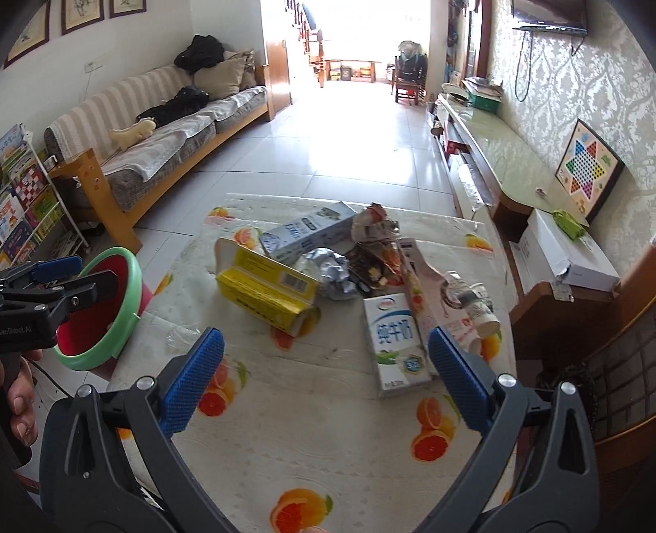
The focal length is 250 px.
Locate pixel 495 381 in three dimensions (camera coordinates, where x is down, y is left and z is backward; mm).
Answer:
(41, -56, -62)

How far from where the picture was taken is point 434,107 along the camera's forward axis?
1870mm

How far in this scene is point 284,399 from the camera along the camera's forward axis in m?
0.240

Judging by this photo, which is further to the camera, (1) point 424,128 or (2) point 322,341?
(1) point 424,128

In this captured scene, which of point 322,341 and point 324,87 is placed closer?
point 322,341

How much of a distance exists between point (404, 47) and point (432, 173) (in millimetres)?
2382

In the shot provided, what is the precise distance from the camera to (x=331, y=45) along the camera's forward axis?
3.393 metres

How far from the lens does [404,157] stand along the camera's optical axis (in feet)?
5.129

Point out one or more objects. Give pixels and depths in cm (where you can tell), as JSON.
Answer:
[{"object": "yellow box", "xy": [267, 289], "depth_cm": 29.0}, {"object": "white milk carton", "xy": [396, 340], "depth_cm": 24.5}, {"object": "white box", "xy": [570, 250]}, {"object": "grey-blue carton", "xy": [306, 232], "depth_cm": 36.1}, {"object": "bookshelf", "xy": [21, 205]}, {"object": "fruit-print table", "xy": [312, 451], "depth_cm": 20.0}]

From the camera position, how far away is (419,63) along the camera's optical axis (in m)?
2.218

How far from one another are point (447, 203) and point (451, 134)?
1.338ft

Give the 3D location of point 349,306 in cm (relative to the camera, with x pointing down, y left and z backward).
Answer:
(6.3, -3.0, -32.0)

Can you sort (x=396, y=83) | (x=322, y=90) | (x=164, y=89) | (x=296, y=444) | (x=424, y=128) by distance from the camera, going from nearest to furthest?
1. (x=296, y=444)
2. (x=164, y=89)
3. (x=424, y=128)
4. (x=396, y=83)
5. (x=322, y=90)

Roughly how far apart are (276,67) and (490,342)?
2.787 metres

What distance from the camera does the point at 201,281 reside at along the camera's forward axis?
0.351m

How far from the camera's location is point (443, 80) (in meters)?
2.281

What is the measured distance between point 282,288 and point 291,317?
0.139 feet

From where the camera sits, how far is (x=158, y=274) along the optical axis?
930 mm
